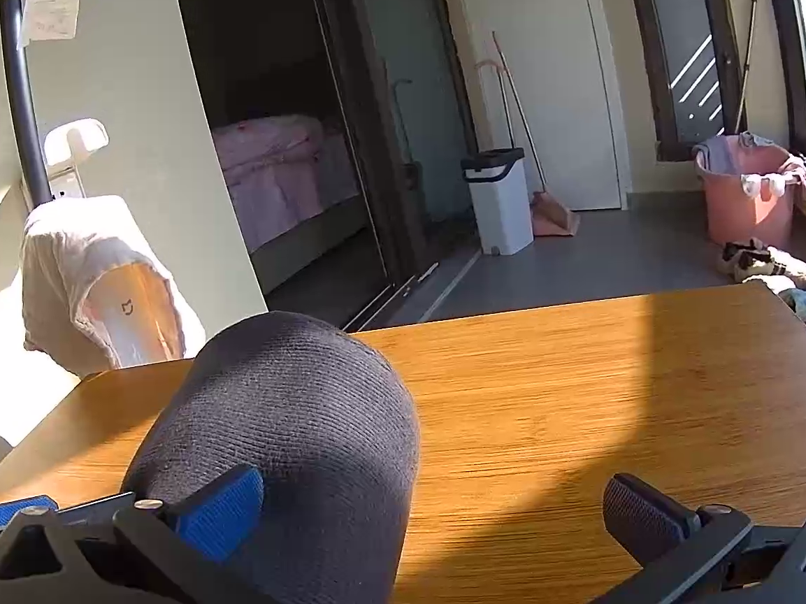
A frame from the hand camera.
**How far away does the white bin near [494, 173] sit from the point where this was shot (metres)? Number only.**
1.859

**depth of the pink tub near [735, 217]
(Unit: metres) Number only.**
1.539

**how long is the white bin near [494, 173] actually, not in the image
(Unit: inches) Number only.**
16.3

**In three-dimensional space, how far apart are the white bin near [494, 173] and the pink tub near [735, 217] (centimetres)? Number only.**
89.4

